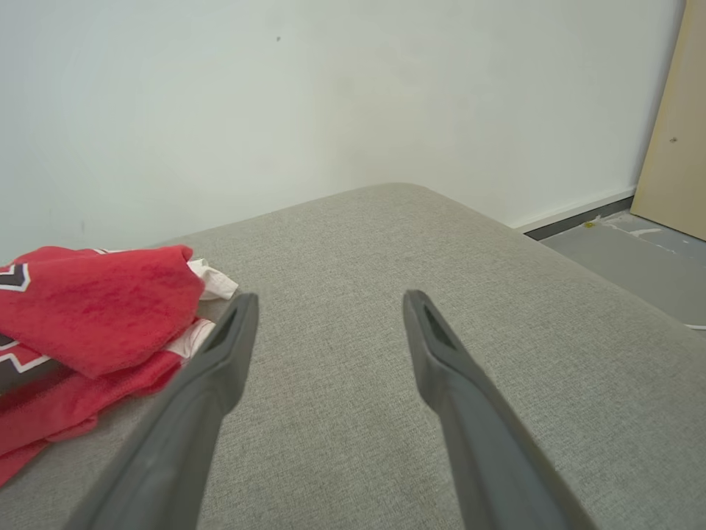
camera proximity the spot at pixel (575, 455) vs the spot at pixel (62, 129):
spot at pixel (575, 455)
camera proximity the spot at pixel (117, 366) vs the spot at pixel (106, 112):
spot at pixel (117, 366)
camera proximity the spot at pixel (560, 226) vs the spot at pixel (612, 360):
spot at pixel (612, 360)
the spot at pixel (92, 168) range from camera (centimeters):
55
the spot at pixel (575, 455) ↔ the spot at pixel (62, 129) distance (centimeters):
70
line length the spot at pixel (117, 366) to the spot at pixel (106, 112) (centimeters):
50
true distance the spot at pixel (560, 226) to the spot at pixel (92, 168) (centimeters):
98
